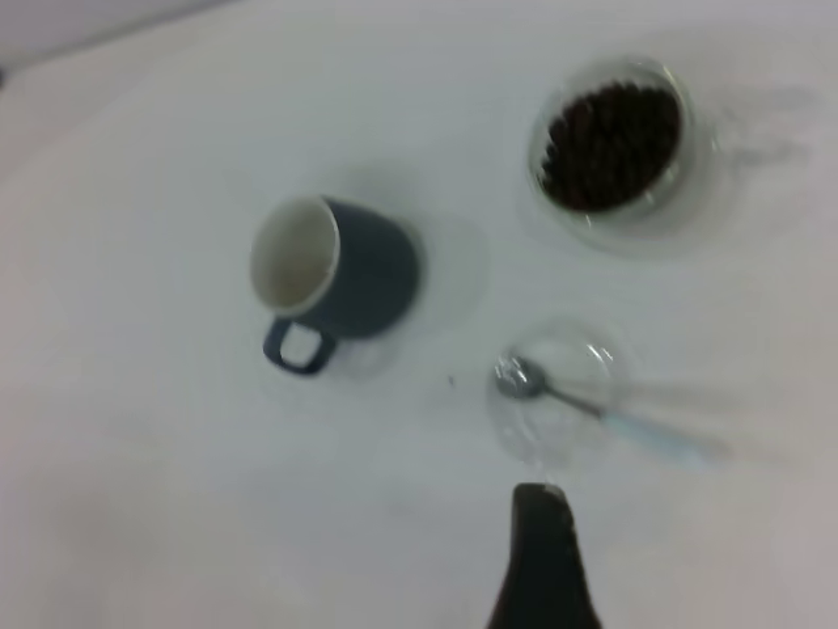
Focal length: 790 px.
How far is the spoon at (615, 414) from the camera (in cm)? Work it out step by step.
True span ≈ 14.4 cm
Edges: (493, 369), (724, 455)
Apparent span = √((724 − 493)² + (455 − 369)²) = 246 px
Depth = focal length × true span / apparent span = 790 × 14.4 / 246 = 46.2 cm
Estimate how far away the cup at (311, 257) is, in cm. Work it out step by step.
True span ≈ 10.1 cm
Edges: (279, 206), (363, 337)
Apparent span = √((363 − 279)² + (337 − 206)²) = 156 px
Depth = focal length × true span / apparent span = 790 × 10.1 / 156 = 51.1 cm
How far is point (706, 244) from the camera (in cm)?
44.1
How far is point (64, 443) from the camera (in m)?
0.75
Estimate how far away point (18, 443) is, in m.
0.79
